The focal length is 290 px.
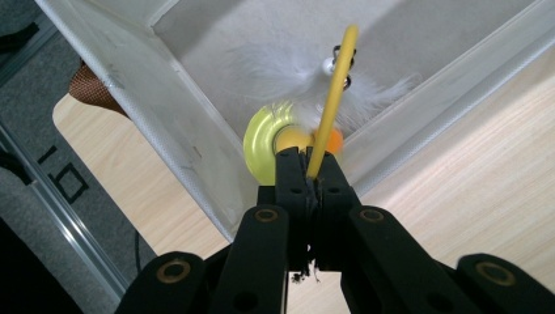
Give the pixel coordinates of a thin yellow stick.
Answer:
[330,106]

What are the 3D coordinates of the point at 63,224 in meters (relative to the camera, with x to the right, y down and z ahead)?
(-0.824, 0.258, 1.085)

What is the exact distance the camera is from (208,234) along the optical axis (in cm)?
37.8

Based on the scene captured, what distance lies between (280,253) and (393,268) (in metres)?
0.023

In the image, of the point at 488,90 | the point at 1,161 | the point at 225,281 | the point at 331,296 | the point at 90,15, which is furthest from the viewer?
the point at 1,161

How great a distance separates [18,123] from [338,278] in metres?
1.302

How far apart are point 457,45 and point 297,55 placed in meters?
0.181

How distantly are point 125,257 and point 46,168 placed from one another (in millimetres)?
452

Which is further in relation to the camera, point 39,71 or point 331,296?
point 39,71

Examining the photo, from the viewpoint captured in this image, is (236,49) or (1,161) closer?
(236,49)

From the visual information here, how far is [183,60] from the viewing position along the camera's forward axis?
0.355 m

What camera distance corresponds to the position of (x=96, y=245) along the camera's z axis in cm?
108.2

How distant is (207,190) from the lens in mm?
183

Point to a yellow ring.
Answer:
[262,139]

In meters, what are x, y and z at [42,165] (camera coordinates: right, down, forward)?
(-0.895, 0.031, 1.073)

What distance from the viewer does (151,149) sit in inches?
14.76

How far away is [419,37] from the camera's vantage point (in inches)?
12.78

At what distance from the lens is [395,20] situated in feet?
1.070

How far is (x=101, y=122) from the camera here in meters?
0.379
